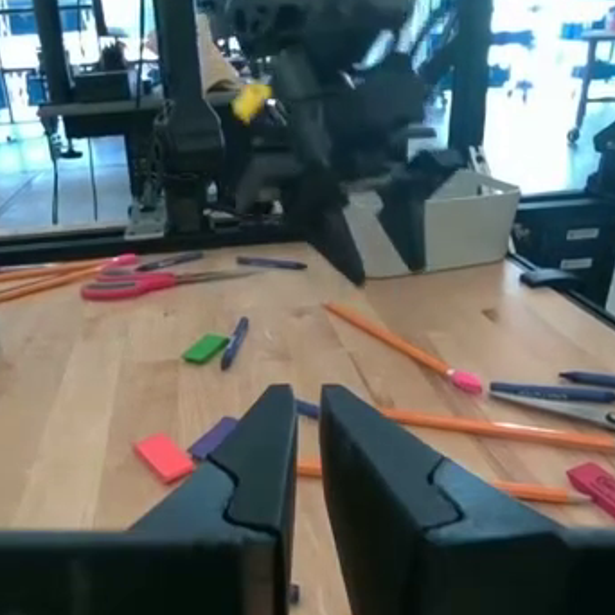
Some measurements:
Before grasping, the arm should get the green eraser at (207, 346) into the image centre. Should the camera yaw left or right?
Left.

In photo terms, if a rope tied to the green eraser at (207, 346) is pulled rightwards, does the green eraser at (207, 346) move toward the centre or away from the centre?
Toward the centre.

